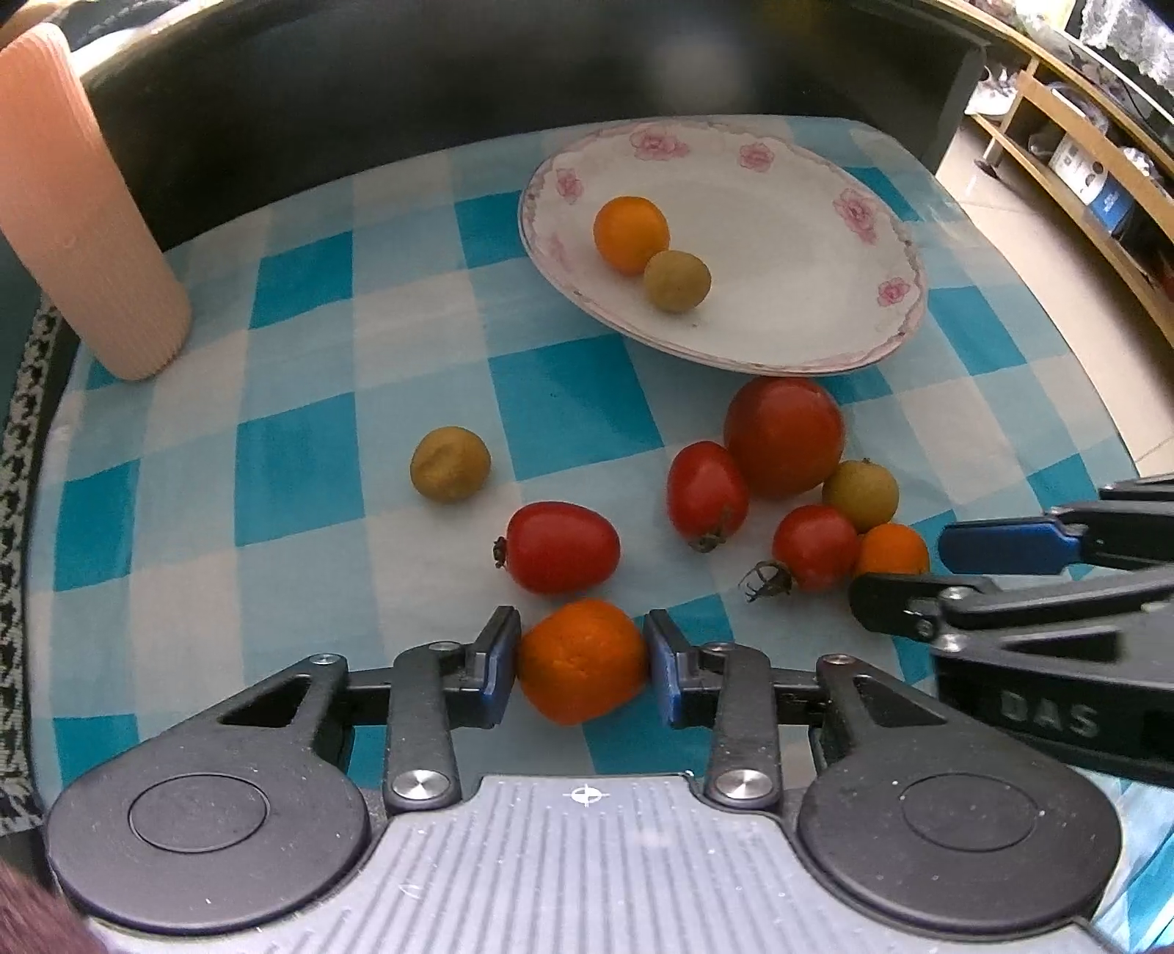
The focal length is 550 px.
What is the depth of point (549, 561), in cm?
15.8
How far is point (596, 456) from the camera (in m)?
0.199
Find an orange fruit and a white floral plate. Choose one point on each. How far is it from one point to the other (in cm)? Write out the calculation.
Orange fruit: at (585, 660), depth ~ 12.8 cm
White floral plate: at (821, 286), depth ~ 22.7 cm
Difference in the image plane ~ 17.7 cm
Depth difference = 22.7 - 12.8 = 9.9 cm
Distance = sqrt(difference in the image plane**2 + depth difference**2) = sqrt(17.7**2 + 9.9**2) = 20.3 cm
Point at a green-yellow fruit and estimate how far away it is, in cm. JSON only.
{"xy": [858, 488], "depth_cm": 17.3}
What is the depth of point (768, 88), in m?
0.273
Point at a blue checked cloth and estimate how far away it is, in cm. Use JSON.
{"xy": [234, 521], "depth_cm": 18.2}
